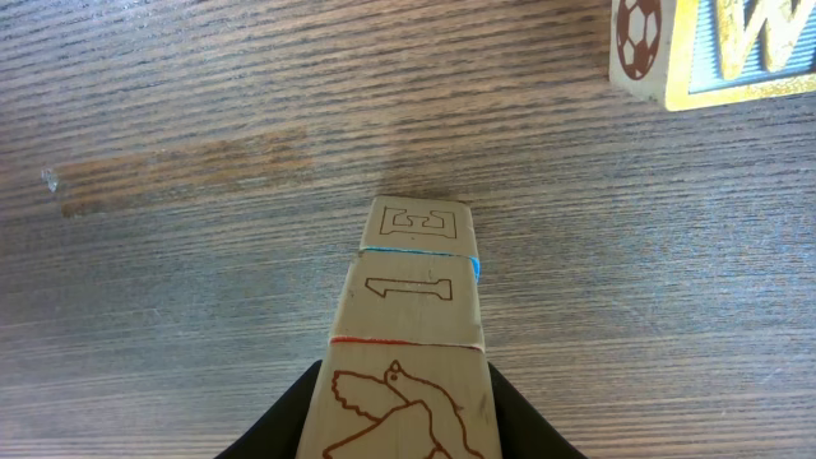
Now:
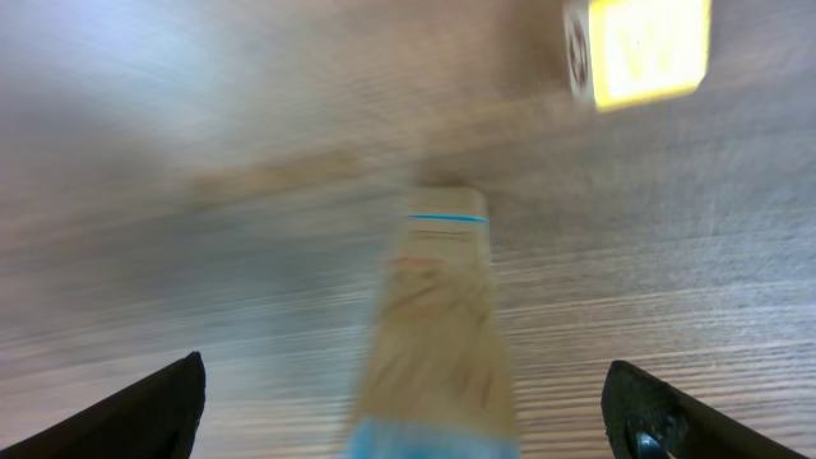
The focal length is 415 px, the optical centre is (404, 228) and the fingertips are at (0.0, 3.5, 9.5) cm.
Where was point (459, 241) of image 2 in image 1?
[438, 299]
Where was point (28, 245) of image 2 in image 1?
out of view
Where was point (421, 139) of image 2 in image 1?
[394, 132]
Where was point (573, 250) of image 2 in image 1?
[581, 284]
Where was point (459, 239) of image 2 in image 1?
[439, 294]
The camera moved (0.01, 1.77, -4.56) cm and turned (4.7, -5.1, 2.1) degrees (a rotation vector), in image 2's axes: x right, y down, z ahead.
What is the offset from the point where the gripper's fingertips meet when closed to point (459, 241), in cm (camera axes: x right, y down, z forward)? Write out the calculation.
Same point in image 1: (438, 299)
Lens distortion: small
Without the rotation = (438, 299) rotated by (-4.7, 5.1, -2.1) degrees = (480, 334)
Shift in y = 334 − 241 = 93 px
Pixels from centre = 334 − 228 = 106 px
Depth = (focal length × move down − pixels from centre × move ahead) ÷ shift = (415 × 1.77 − 106 × (-4.56)) ÷ 93 = (734.55 − (-483.36)) ÷ 93 = 1217.91 ÷ 93 = 13.1 cm
Right of the camera = (x − centre x) × depth ÷ focal length = (459 − 404) × 13.1 ÷ 415 = 1.7 cm
Down from the camera = (y − centre y) × depth ÷ focal length = (241 − 228) × 13.1 ÷ 415 = 0.4 cm
From the fingertips = (right, down, depth) − fingertips = (1.7, 0.4, 13.1) − (0.0, 3.5, 9.5) = (1.7, -3.1, 3.6) cm
Would closing now pinch that exact spot? no
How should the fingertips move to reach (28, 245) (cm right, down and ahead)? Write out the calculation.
Same point in image 1: out of view, so can't triangulate
Depth by eye ≈ 21.1 cm
Right of the camera ≈ -19.4 cm
Down from the camera ≈ 0.9 cm
From the fingertips = (right, down, depth) − fingertips = (-19.4, 0.9, 21.1) − (0.0, 3.5, 9.5) = (-19.4, -2.6, 11.6) cm
Would closing now pinch that exact spot? no
